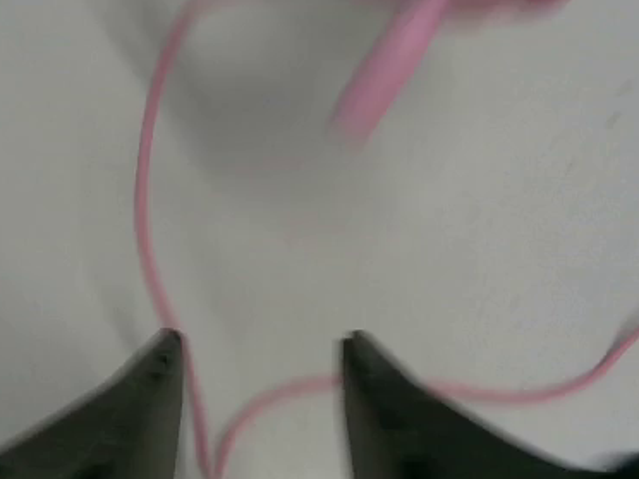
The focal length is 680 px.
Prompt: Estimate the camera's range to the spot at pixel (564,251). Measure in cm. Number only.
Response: 36.0

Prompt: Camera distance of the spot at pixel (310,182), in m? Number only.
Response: 0.354

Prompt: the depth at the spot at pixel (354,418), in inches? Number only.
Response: 4.7

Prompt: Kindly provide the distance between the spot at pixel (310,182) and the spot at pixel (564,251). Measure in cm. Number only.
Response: 13.7

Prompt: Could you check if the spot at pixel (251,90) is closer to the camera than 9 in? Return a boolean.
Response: False

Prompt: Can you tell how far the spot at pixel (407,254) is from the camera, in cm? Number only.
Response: 34.5

